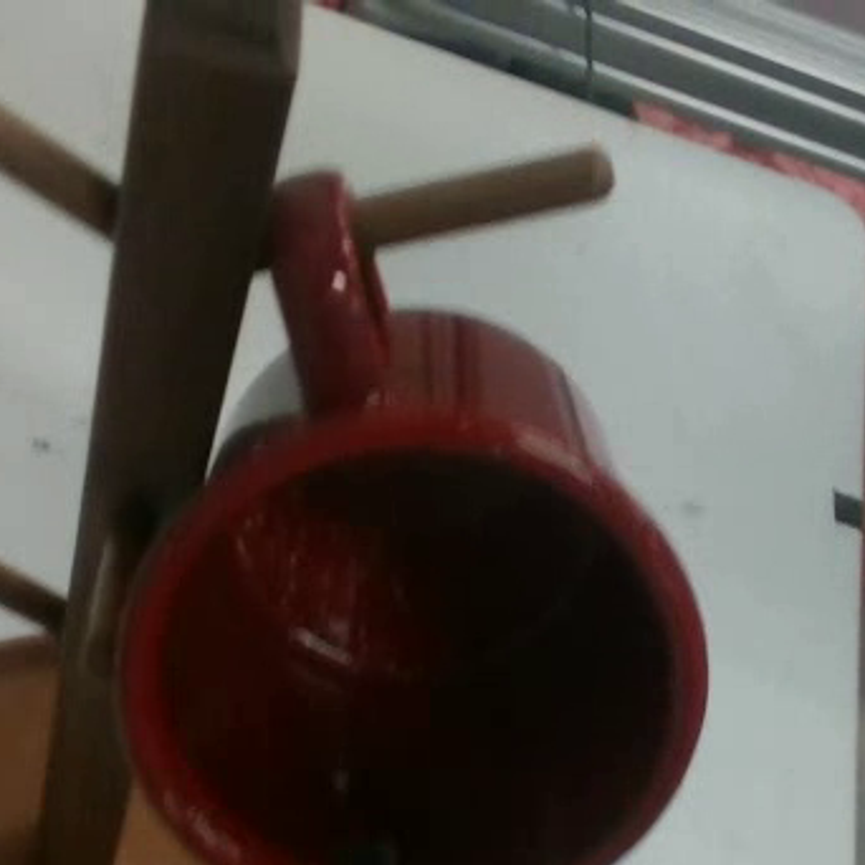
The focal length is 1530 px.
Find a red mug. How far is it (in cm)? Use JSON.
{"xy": [411, 631], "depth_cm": 34.1}
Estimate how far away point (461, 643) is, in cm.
34.1
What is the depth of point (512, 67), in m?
1.010
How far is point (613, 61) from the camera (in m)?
0.980
